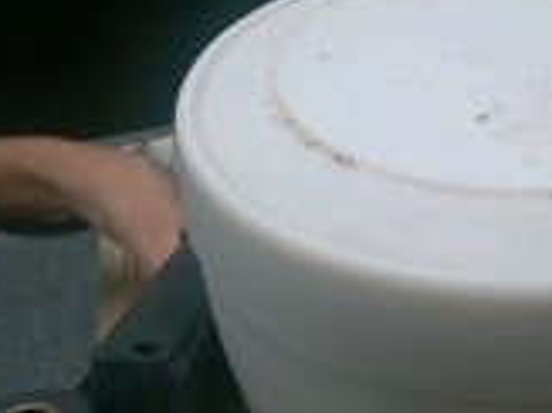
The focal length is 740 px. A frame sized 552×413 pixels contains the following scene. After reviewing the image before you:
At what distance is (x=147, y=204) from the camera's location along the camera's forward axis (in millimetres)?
417

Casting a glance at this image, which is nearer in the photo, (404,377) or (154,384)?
(404,377)

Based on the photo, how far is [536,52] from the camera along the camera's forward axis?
7.1 cm

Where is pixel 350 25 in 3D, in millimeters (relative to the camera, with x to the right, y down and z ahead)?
(8, -19, 79)

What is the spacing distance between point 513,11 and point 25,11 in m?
0.478

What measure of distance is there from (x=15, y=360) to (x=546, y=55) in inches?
53.71

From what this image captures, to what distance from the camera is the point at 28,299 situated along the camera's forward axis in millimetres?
1458

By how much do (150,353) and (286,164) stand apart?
1.13 inches

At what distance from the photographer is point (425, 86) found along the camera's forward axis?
68 millimetres

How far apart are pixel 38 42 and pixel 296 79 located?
48.0 centimetres

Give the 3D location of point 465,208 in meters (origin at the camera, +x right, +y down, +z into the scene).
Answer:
(0.015, 0.000, 0.055)

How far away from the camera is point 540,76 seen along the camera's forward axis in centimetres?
6.8

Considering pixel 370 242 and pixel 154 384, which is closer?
pixel 370 242

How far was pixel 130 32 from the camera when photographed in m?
0.527

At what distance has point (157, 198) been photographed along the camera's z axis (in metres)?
0.421

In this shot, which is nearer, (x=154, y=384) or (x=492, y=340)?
(x=492, y=340)

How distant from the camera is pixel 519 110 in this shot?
0.064 m

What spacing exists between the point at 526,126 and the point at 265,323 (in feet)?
0.092

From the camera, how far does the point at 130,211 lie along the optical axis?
0.417 meters

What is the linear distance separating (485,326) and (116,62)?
20.05 inches

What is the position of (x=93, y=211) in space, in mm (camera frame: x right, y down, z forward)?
(-100, 3, 432)
